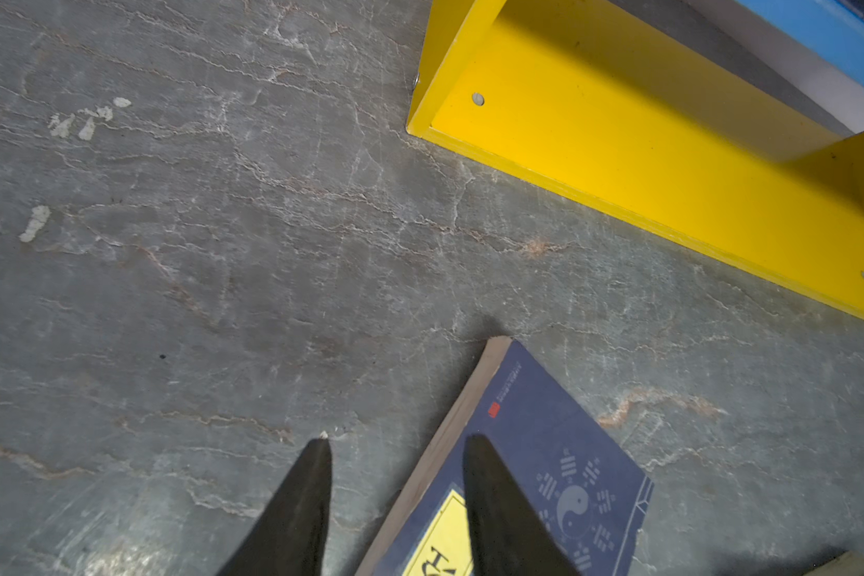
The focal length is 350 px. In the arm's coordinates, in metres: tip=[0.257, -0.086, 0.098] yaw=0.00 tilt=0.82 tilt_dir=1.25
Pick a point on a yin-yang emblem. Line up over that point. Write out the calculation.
Yin-yang emblem: at (573, 506)
Going straight down, the gripper lands at: (329, 423)
Offset right in the picture ≈ 0.133 m
Offset up in the picture ≈ -0.043 m
Picture right, in the arm's axes = (cos(yaw), sin(yaw)) = (cos(0.00), sin(0.00)) = (1.000, 0.000)
Picture up, in the arm's axes = (-sin(yaw), cos(yaw)) = (0.000, 1.000)
Move = offset right · picture right + offset up · picture up = 0.133 · (1.000, 0.000) + (-0.043) · (0.000, 1.000) = (0.133, -0.043) m
Target = tip + move = (0.257, -0.086) + (0.133, -0.043) = (0.390, -0.129) m
Length of the move = √(0.133² + (-0.043)²) = 0.140 m
Already lined up (within 0.02 m)? 0.140 ≥ 0.02, so no
